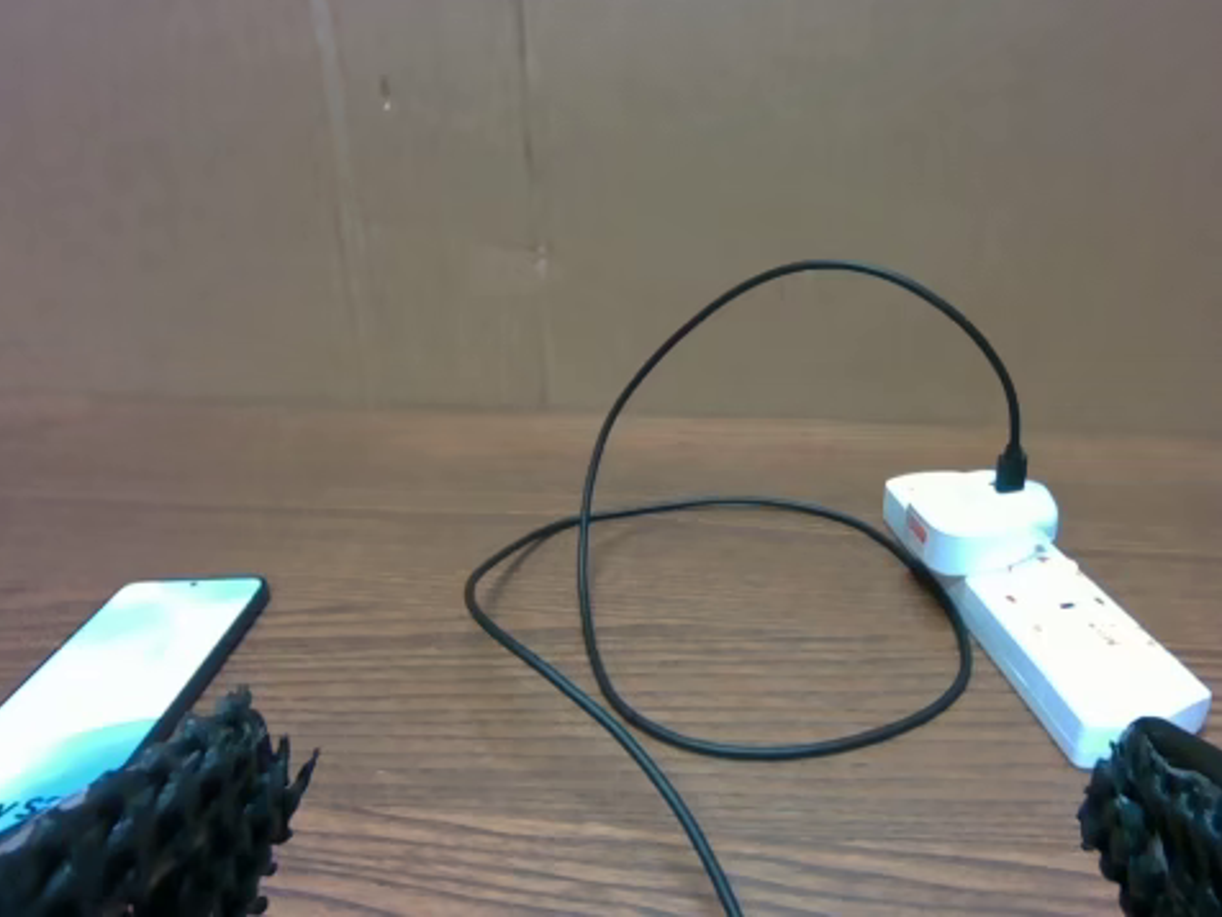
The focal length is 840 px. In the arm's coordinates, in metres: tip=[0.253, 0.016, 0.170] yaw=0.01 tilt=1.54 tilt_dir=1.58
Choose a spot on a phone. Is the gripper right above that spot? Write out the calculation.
Phone: at (111, 689)
Going straight down, the gripper lands: below the picture
Error right in the picture ~ -0.260 m
Error up in the picture ~ 0.200 m
Picture right, in the arm's axes = (cos(yaw), sin(yaw)) = (cos(0.01), sin(0.01)) = (1.000, 0.010)
Picture up, in the arm's axes = (-sin(yaw), cos(yaw)) = (-0.010, 1.000)
Move = error right * picture right + error up * picture up = -0.260 * (1.000, 0.010) + 0.200 * (-0.010, 1.000) = (-0.262, 0.197) m
Target = tip + move = (0.253, 0.016) + (-0.262, 0.197) = (-0.009, 0.213) m
Distance to move = sqrt((-0.262)**2 + 0.197**2) = 0.328 m
Lined up (within 0.02 m)? 0.328 >= 0.02, so no
